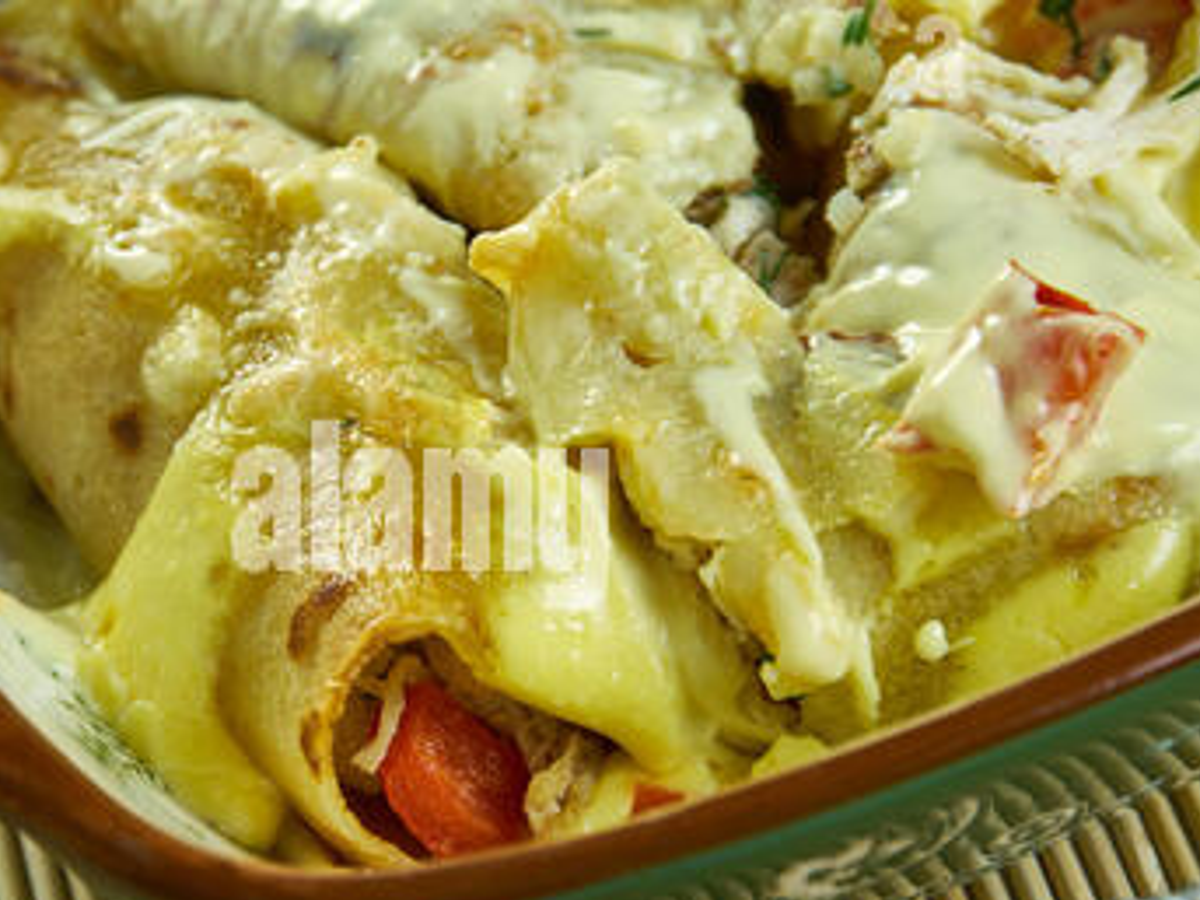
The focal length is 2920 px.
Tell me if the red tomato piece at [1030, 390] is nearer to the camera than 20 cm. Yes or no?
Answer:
no
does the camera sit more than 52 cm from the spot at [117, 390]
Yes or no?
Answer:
no
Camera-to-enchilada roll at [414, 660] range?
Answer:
30.4 cm
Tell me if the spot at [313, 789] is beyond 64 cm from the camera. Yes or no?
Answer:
no
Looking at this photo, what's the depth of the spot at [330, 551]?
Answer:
30.0 cm
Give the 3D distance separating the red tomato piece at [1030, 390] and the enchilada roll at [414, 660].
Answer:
6.9 cm
